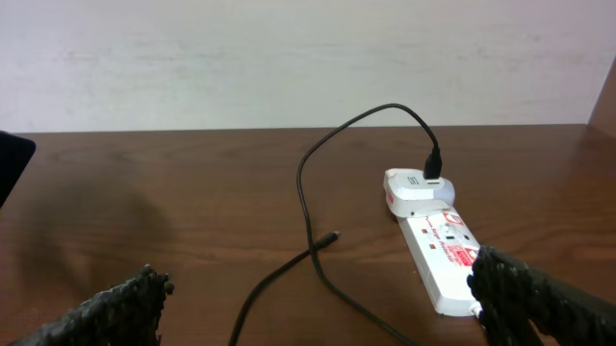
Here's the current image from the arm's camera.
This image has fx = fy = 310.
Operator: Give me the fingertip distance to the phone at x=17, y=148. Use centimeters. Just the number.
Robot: 27.4
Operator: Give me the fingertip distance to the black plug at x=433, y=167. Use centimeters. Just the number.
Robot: 28.3
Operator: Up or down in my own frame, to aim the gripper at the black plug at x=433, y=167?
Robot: down
